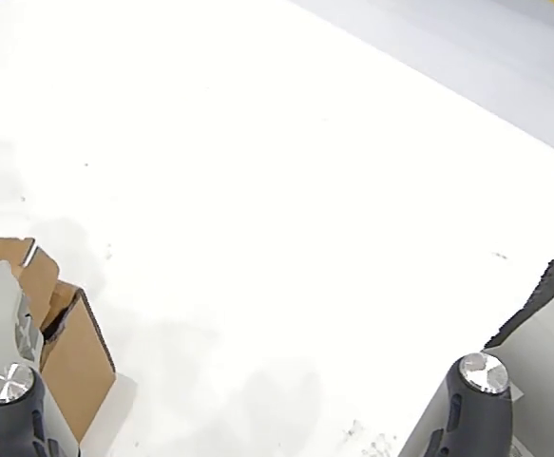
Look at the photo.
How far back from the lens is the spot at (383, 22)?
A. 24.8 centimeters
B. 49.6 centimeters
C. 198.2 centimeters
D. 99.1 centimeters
C
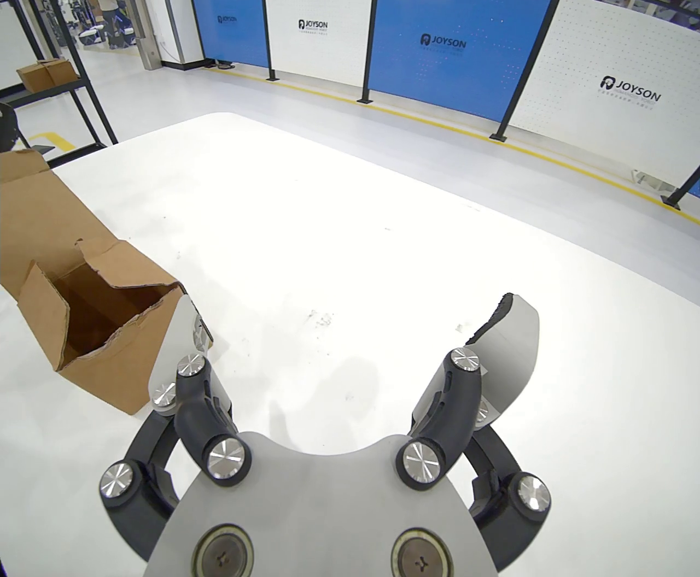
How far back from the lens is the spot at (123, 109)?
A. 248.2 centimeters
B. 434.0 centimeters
A
